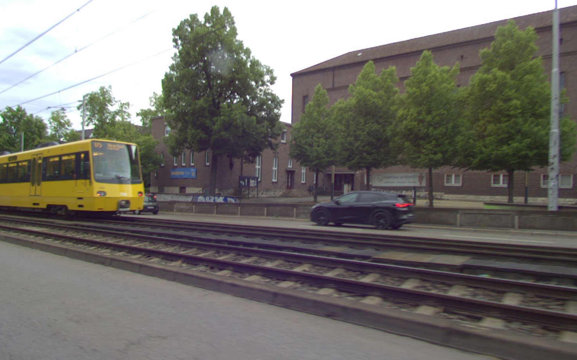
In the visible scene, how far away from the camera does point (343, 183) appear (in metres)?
52.4

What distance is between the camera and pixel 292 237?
11.9 m

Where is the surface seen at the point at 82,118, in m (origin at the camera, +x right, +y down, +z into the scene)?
(-26.06, -7.60, 47.45)

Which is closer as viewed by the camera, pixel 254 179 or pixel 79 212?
pixel 79 212

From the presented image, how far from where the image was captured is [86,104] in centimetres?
4791

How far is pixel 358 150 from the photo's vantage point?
96.5ft

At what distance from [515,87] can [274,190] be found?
2505 centimetres

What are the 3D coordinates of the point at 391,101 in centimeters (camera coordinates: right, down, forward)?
(792, -599, 3158)

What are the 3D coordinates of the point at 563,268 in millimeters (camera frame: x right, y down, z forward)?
(4066, 1286, 6238)

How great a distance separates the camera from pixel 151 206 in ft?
53.6

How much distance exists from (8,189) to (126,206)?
37.2ft

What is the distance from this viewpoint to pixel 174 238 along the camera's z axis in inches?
437

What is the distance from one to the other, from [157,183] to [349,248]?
10.6 meters

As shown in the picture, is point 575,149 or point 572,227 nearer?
point 572,227

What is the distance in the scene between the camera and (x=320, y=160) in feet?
106

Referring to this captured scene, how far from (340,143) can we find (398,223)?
14.7 meters

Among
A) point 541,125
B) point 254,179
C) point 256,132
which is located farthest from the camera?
point 254,179

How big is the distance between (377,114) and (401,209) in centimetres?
1547

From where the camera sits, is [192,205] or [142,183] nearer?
[142,183]

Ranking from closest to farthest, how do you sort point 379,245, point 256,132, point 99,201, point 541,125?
point 379,245 < point 99,201 < point 541,125 < point 256,132

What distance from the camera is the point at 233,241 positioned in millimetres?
9748

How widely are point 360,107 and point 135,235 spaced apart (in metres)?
21.2

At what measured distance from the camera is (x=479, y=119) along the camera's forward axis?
26.2m
